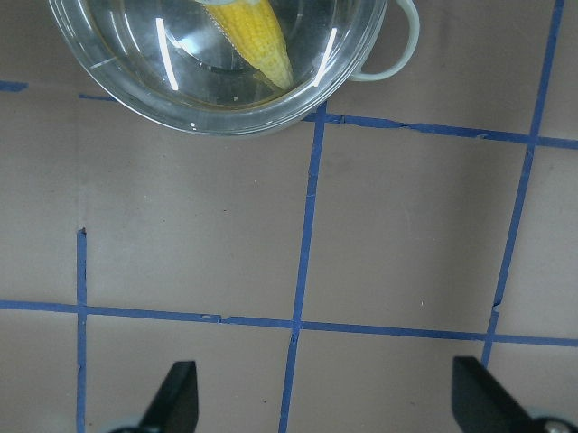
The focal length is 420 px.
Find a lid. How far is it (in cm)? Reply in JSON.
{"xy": [211, 67], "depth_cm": 40.1}
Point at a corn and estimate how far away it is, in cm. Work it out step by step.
Location: (247, 22)
Endpoints: (238, 52), (278, 23)
Size in the image = sqrt((278 - 238)^2 + (52 - 23)^2) = 49 px
Physical size: about 4.1 cm
Distance from the camera = focal length * physical size / size in the image = 420 * 4.1 / 49 = 35.1 cm
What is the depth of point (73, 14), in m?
0.295
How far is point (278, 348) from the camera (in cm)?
49.5
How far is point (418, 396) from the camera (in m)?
0.519
